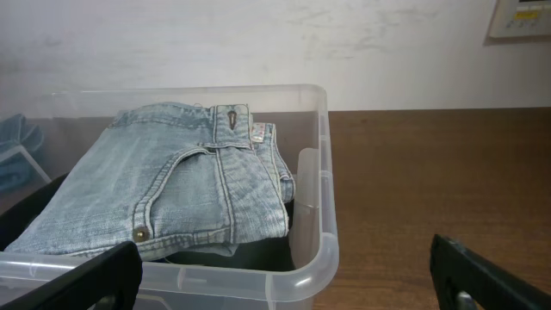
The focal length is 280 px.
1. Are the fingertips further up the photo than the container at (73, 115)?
No.
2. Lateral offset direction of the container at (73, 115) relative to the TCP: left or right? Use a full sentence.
Relative to my fingers, the container at (73, 115) is on my left.
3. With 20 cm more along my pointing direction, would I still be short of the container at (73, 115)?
Yes
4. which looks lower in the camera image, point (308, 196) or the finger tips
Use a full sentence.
The finger tips are lower in the camera image.
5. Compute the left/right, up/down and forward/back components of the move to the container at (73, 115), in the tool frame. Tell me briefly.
It's 29.3 cm left, 4.6 cm down and 31.6 cm forward.
